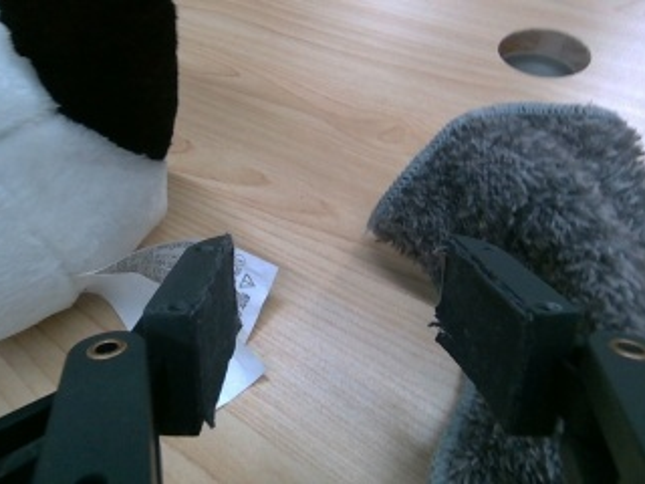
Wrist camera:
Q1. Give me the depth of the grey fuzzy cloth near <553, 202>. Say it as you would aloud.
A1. thirteen centimetres

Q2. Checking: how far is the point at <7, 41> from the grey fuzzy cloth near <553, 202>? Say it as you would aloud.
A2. sixteen centimetres

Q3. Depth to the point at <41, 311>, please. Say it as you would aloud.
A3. fifteen centimetres

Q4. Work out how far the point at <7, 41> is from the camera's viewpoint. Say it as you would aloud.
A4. twelve centimetres

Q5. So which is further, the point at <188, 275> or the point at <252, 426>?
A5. the point at <252, 426>

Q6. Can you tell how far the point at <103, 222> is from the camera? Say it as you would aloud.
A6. fifteen centimetres

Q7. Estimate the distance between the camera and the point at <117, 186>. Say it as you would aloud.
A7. fifteen centimetres

